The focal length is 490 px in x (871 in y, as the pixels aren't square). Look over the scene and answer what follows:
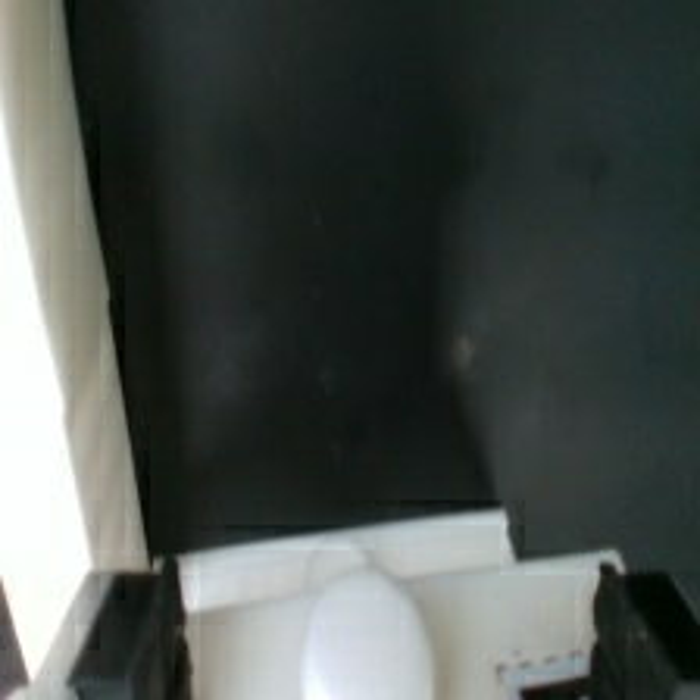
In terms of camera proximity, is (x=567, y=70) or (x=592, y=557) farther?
(x=592, y=557)

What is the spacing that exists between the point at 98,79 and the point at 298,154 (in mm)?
46

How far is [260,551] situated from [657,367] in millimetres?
129

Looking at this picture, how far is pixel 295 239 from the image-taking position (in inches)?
5.07

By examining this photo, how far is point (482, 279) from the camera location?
139 millimetres

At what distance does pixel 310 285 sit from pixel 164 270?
38mm

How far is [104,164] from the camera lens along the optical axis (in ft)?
0.39

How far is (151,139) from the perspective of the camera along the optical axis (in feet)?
0.39

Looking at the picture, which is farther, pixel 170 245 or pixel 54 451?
pixel 170 245

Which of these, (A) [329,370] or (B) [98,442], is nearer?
(B) [98,442]

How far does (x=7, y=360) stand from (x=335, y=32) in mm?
79

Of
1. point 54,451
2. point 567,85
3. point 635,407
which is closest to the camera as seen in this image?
point 54,451

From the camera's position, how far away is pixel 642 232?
5.51 inches

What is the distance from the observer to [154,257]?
0.413 feet

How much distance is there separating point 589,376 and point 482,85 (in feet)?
0.21

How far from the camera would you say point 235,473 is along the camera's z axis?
148 mm

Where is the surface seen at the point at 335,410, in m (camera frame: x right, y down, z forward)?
(-0.006, 0.011, 0.146)

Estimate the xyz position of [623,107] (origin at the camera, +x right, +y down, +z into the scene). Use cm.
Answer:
(7.0, -3.5, 12.8)

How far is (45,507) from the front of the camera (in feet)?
0.35

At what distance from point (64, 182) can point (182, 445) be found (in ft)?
0.17

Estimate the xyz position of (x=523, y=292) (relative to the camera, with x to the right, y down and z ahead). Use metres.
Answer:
(0.048, -0.008, 0.141)

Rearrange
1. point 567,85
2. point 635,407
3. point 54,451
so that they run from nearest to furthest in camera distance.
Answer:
point 54,451
point 567,85
point 635,407

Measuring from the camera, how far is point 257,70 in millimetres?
116
